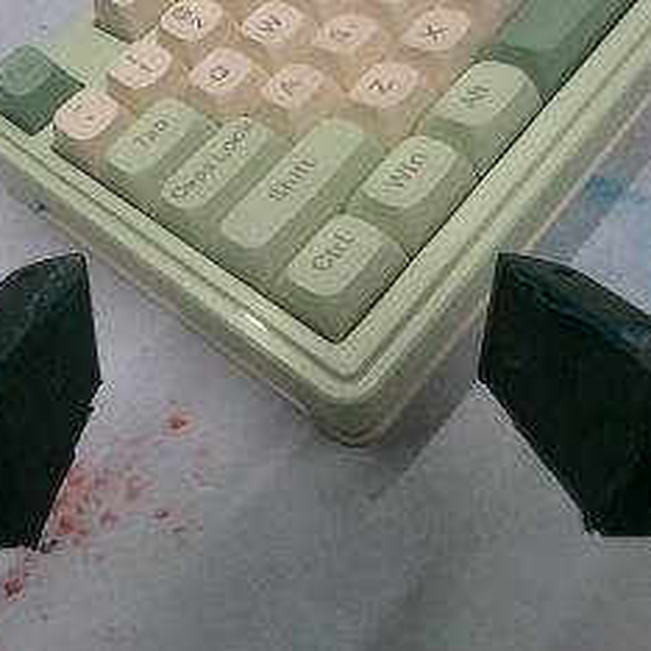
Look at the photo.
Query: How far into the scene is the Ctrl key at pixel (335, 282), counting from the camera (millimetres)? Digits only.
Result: 112
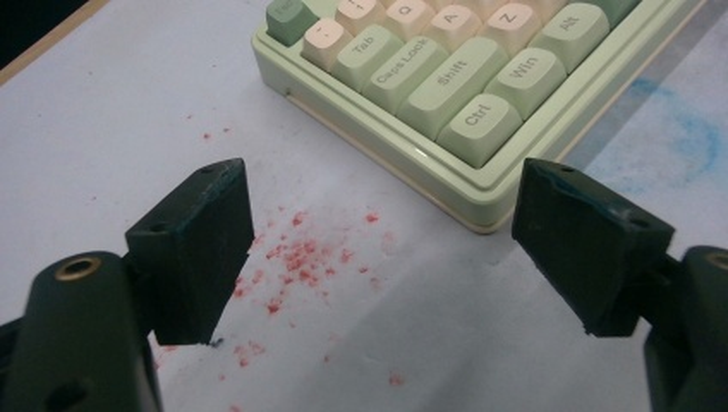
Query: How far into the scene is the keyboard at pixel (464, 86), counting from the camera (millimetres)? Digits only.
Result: 124
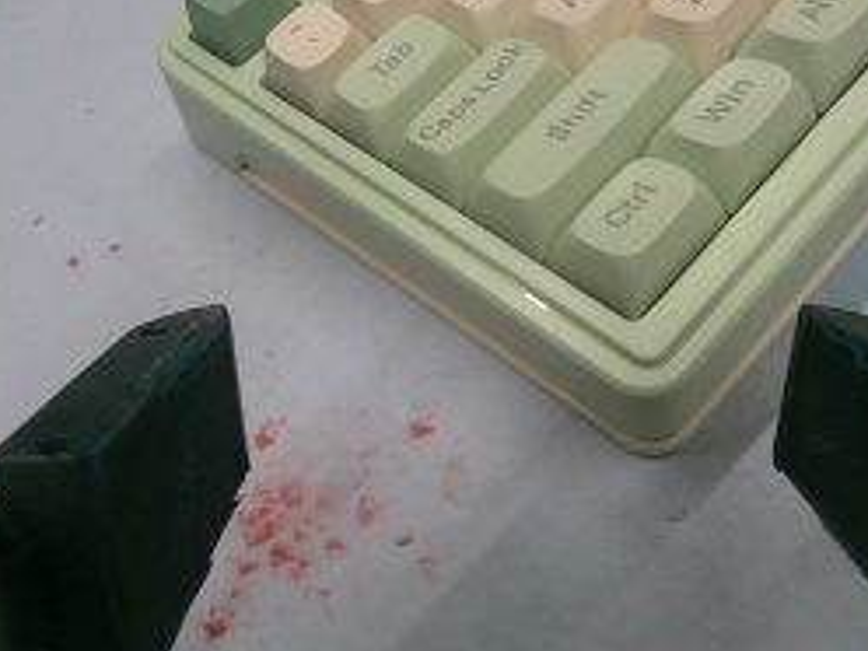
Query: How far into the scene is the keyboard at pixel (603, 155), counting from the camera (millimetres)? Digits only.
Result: 119
